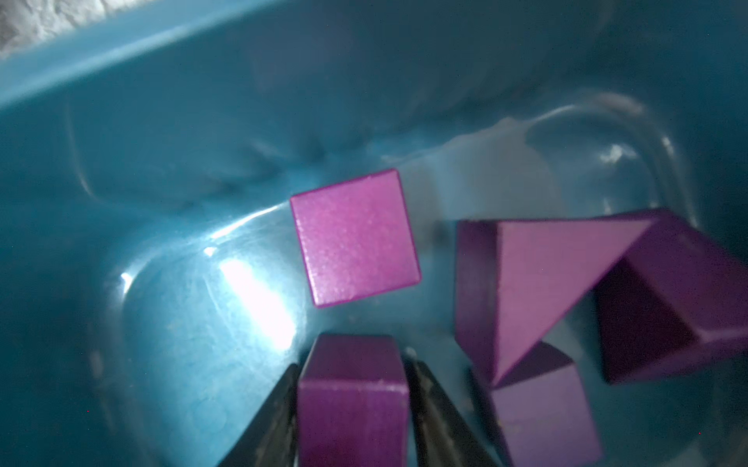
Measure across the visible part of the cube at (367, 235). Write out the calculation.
Real size ~ 2.9 cm
Edge pixels: (301, 252), (410, 225)
Apparent size = sqrt((410 - 301)**2 + (252 - 225)**2) = 112 px
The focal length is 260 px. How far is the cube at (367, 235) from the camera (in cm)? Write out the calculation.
Depth = focal length * real size / apparent size = 260 * 2.9 / 112 = 6.7 cm
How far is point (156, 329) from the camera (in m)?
0.100
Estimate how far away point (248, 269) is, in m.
0.099
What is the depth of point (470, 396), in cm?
9.7
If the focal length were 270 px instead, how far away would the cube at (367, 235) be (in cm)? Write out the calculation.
Depth = focal length * real size / apparent size = 270 * 2.9 / 112 = 7.0 cm
